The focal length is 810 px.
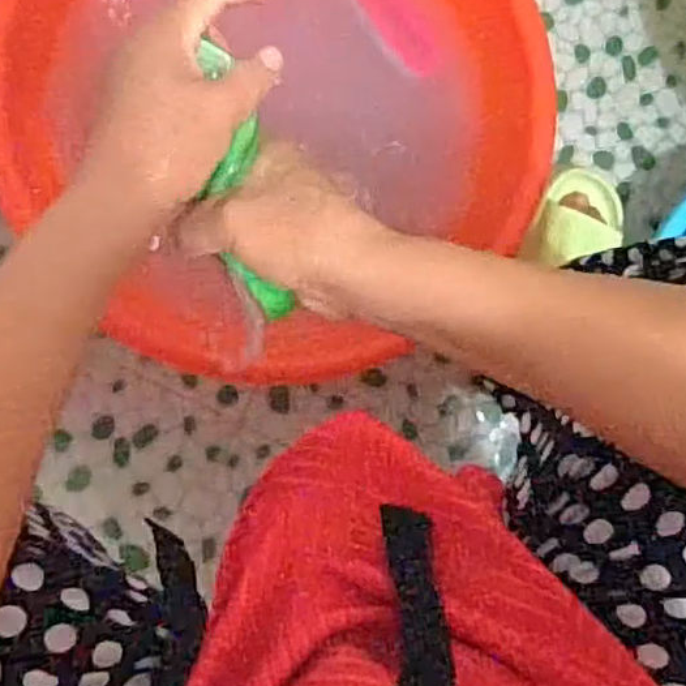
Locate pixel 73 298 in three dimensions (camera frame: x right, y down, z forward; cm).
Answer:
(-11.0, -2.0, 33.3)

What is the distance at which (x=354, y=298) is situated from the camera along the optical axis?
14.81 inches

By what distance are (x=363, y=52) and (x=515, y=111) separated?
0.560ft

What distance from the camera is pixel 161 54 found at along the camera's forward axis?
34.8 centimetres

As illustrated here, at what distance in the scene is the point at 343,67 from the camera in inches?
30.57

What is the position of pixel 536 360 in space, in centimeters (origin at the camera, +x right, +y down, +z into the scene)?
(8.4, 0.6, 35.5)

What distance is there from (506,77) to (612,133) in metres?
0.235

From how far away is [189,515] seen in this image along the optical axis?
830 mm

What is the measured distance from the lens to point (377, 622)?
1.442ft

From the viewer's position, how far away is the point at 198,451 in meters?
0.832

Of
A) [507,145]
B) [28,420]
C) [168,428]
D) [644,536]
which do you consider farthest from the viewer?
[168,428]

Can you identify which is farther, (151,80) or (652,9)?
(652,9)

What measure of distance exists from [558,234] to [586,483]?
40.5 centimetres

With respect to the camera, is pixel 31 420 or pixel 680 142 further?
pixel 680 142

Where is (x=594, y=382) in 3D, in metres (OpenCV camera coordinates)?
(0.107, 0.015, 0.350)

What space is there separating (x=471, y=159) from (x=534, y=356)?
0.424m

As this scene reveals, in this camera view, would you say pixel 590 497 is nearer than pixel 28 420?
No

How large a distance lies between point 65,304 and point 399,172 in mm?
515

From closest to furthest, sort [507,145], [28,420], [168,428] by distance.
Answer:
1. [28,420]
2. [507,145]
3. [168,428]

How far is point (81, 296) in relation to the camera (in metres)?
0.334

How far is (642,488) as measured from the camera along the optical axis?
0.424m

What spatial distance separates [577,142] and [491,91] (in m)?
0.188

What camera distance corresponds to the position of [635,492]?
426mm
